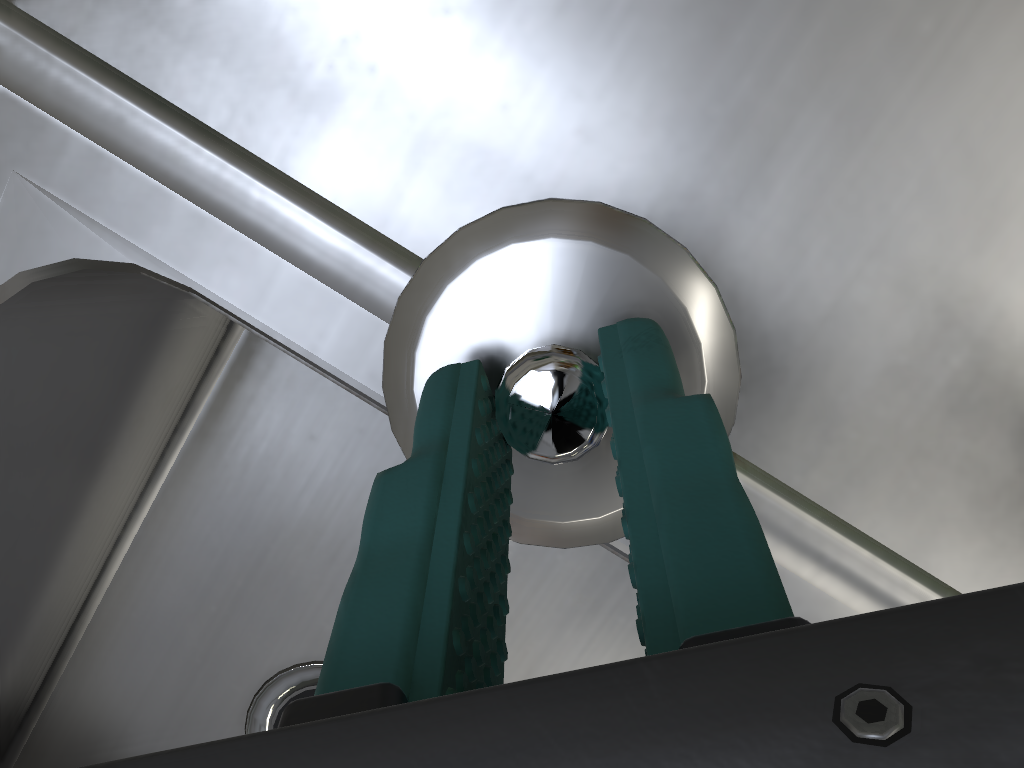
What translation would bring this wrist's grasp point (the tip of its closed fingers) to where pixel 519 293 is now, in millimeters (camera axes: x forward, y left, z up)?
(5, 6, 18)

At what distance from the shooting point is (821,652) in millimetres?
60

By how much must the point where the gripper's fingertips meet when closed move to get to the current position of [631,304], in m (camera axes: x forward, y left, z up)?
(0.004, -0.014, 0.015)

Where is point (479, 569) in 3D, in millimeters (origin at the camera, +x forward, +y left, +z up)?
(110, 4, -23)

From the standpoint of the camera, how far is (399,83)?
0.673 ft

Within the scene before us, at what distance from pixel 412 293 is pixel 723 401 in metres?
0.06

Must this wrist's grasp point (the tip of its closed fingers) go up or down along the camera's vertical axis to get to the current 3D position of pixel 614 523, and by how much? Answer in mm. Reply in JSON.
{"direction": "down", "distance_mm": 26}

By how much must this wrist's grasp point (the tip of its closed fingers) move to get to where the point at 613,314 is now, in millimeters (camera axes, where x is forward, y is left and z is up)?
(5, -11, 14)

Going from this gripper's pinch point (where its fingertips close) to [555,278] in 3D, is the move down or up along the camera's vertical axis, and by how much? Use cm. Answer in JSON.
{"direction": "up", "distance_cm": 2.0}

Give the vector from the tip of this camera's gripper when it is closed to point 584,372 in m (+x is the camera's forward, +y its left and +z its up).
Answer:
(-0.011, -0.005, 0.003)

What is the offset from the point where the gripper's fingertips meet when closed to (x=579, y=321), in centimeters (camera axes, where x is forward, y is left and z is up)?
(0.5, -0.5, 1.3)

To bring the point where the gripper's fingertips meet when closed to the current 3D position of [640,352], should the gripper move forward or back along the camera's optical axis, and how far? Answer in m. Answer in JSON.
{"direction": "back", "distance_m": 0.020}

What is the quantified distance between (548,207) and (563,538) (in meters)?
0.06

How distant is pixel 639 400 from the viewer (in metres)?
0.12

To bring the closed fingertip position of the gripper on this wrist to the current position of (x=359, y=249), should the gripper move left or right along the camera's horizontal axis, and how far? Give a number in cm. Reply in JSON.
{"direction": "left", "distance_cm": 4.4}

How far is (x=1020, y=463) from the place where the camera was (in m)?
0.21

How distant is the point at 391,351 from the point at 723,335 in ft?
0.20

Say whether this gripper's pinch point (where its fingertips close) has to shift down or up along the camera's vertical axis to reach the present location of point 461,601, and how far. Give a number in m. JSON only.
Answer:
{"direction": "down", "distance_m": 0.024}

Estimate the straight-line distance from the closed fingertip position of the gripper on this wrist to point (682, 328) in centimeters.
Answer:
2.6

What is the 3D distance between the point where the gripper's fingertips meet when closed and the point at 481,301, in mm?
22
